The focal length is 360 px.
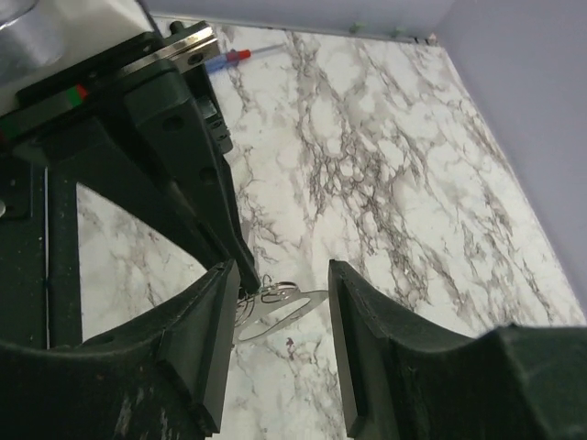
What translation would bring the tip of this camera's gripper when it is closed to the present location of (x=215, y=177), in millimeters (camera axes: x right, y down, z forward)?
(-30, -39, 8)

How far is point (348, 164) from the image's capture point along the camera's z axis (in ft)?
1.802

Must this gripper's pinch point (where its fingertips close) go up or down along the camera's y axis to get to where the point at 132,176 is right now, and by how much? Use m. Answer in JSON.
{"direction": "up", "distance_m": 0.037}

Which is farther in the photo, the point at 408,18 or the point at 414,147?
the point at 408,18

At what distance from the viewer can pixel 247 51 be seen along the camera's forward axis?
556 mm

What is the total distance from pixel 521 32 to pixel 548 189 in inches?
11.16

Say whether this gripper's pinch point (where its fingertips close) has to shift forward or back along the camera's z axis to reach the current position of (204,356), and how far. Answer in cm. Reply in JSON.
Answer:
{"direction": "back", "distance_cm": 5.4}

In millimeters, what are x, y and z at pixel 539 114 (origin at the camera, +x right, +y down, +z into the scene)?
(424, -189, 619)

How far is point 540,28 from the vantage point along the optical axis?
602 mm

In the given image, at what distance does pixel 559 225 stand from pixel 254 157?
0.530 m

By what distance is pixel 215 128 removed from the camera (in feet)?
0.587

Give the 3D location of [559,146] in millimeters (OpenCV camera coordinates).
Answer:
(441, -128, 596)

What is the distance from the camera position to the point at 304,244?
1.540 ft

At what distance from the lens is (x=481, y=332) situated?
49.6cm

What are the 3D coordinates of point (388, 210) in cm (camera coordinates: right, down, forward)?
(13.7, -1.8, 53.5)

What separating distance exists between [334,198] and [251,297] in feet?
1.083

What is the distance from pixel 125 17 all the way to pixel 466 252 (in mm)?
549

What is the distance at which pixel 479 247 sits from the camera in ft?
1.840

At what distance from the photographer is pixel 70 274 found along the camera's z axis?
374 millimetres

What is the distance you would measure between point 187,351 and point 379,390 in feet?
0.145

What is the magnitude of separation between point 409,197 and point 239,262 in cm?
43.1

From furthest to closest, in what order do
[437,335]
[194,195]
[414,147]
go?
[414,147]
[194,195]
[437,335]

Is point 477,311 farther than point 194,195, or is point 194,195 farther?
point 477,311

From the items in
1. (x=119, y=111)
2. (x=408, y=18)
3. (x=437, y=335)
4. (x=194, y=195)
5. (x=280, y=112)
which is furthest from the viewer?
(x=408, y=18)

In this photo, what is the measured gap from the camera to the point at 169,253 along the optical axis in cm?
41.2

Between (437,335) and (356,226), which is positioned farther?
(356,226)

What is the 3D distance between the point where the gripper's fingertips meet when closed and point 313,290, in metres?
0.305
